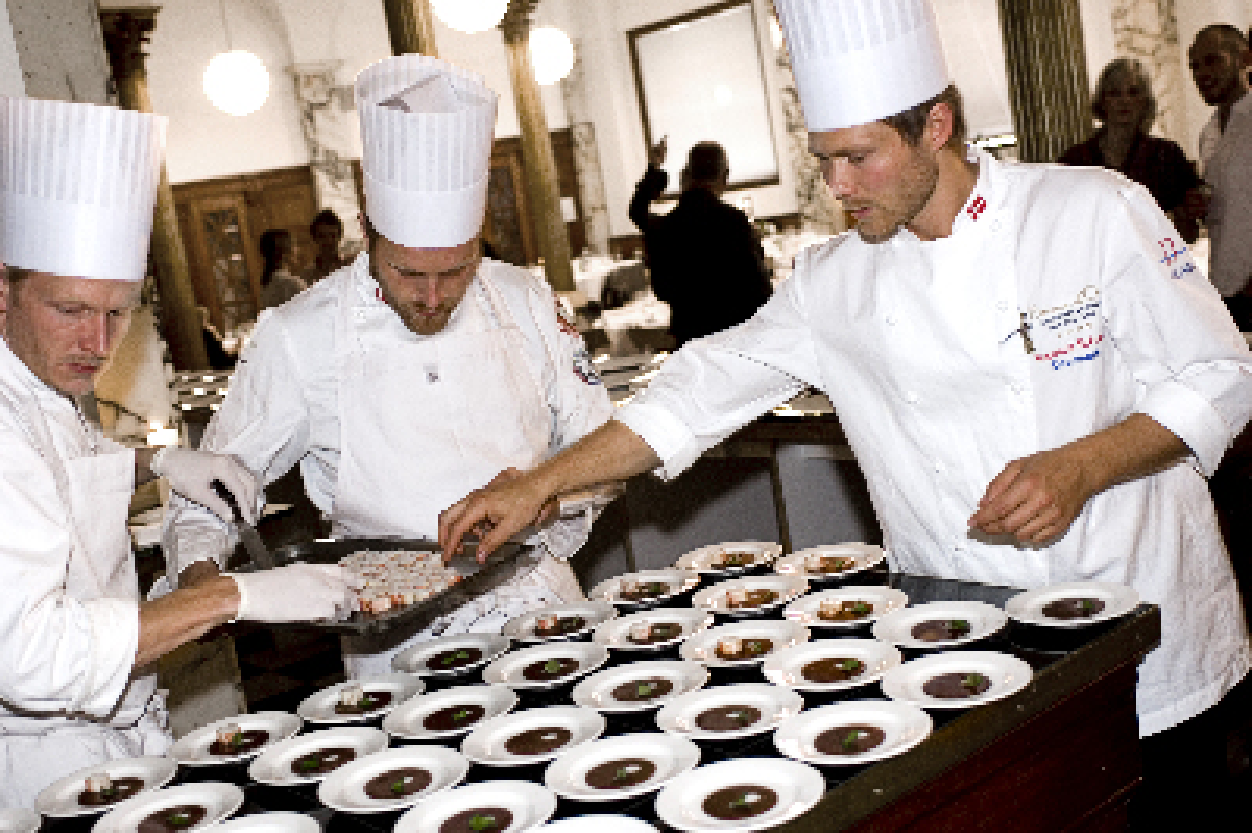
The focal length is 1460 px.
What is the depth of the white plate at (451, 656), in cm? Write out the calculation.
Edges: (392, 661), (510, 647)
Real size ≈ 19.1 cm
Size in pixels = sqrt((510 - 392)^2 + (661 - 647)^2) = 119 px
Distance from the camera = focal length * real size / size in pixels = 1460 * 19.1 / 119 = 234.3 cm
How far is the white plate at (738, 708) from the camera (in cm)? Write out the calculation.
Edges: (655, 722), (803, 702)
Real size ≈ 19.7 cm
Size in pixels = sqrt((803 - 655)^2 + (722 - 702)^2) = 149 px
Distance from the camera = focal length * real size / size in pixels = 1460 * 19.7 / 149 = 193.0 cm
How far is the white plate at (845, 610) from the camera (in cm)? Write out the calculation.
Edges: (786, 606), (903, 606)
Real size ≈ 18.2 cm
Size in pixels = 903 - 786 = 117 px
Distance from the camera = focal length * real size / size in pixels = 1460 * 18.2 / 117 = 227.1 cm
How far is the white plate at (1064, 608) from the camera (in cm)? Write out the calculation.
Edges: (1004, 610), (1140, 601)
Real size ≈ 19.8 cm
Size in pixels = sqrt((1140 - 1004)^2 + (610 - 601)^2) = 136 px
Distance from the camera = focal length * real size / size in pixels = 1460 * 19.8 / 136 = 212.6 cm
